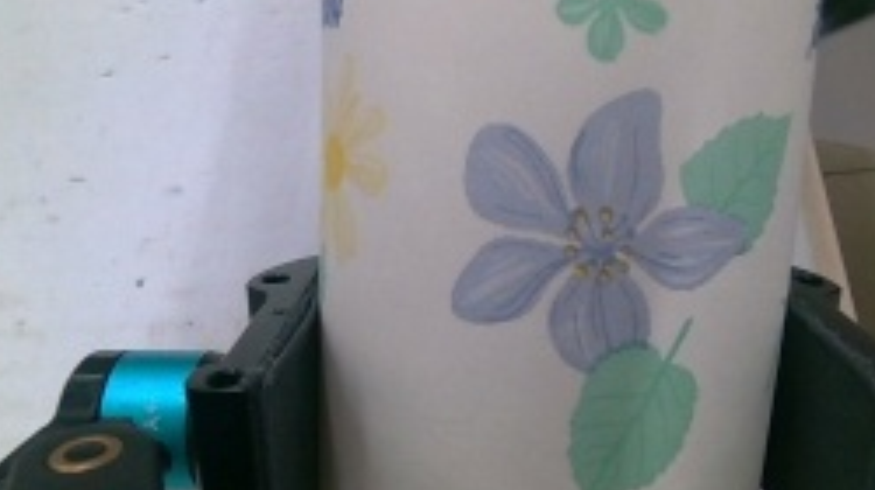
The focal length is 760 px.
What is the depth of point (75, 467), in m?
0.067
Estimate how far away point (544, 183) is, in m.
0.071
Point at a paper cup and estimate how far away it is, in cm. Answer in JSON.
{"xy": [572, 22], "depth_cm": 6.7}
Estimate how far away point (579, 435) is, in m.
0.077
